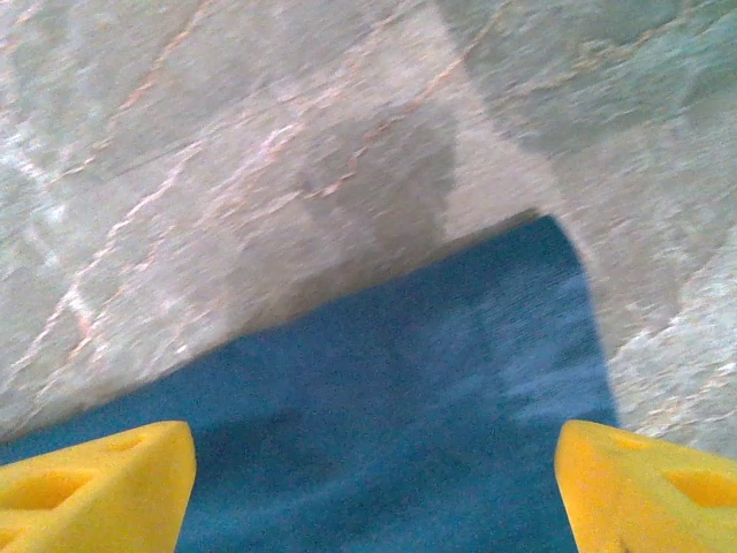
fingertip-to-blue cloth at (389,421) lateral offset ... 0.4 cm right
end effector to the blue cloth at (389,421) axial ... 2.5 cm
